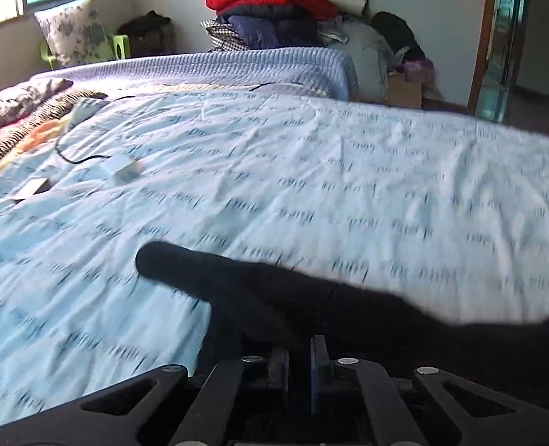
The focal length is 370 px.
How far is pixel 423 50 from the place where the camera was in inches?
82.95

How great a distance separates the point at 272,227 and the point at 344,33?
1921 millimetres

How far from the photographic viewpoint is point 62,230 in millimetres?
370

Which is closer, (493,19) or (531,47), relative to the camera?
(493,19)

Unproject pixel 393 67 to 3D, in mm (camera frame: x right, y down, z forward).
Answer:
(694, -951, 1997)

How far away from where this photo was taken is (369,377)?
0.09m

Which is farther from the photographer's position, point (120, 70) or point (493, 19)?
point (493, 19)

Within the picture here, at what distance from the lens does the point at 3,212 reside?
15.46 inches

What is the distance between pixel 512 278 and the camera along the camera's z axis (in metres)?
0.29

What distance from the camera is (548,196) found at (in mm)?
413

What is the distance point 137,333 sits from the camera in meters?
0.26

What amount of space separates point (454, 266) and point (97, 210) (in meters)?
0.39

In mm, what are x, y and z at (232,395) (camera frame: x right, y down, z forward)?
(-10, 39, 78)

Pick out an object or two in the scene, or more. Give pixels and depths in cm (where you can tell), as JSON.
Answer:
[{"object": "bedsheet", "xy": [354, 173], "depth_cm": 45.2}, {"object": "black pants", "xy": [354, 316]}]

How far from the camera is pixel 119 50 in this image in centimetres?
200.4

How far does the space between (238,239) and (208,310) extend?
0.09 m

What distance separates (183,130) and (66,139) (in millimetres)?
259

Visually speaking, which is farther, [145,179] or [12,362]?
[145,179]
